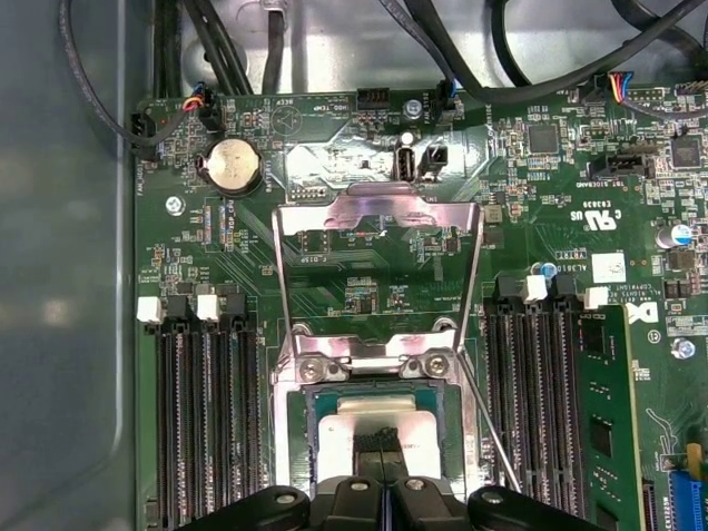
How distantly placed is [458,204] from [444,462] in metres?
0.097

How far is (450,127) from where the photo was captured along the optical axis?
0.177 m

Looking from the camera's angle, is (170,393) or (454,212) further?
(170,393)

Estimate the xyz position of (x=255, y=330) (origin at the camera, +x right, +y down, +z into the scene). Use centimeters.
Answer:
(-3.7, 2.5, 16.8)

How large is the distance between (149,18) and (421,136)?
13.1 cm

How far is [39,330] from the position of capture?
0.393ft

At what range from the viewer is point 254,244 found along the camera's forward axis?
17.1cm

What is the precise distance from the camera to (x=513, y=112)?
0.178 metres

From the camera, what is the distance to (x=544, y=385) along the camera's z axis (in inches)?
6.46

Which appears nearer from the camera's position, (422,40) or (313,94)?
(422,40)

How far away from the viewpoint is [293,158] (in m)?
0.175

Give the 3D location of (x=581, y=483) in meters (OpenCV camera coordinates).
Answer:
(0.084, 0.080, 0.160)

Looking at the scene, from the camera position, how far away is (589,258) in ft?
0.569

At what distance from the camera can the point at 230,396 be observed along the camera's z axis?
16.4 cm

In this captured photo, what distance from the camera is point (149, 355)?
0.164 m

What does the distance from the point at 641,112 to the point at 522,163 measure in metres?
0.054

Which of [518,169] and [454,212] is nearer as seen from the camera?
[454,212]

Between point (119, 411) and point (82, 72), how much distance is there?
0.376ft

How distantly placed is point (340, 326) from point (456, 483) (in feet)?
0.237

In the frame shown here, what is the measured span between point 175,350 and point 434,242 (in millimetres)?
107

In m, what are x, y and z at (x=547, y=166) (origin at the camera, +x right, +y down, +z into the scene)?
(0.077, -0.040, 0.176)
